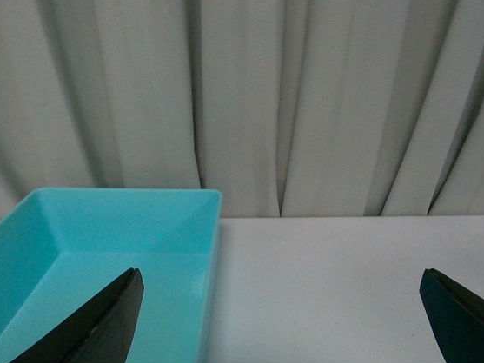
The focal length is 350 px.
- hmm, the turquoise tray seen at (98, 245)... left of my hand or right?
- Confirmed: left.
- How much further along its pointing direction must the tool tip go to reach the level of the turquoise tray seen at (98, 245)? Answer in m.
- 0.305 m.
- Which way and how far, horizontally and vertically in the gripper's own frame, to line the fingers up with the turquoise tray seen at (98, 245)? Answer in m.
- Go 0.211 m left and 0.228 m down.
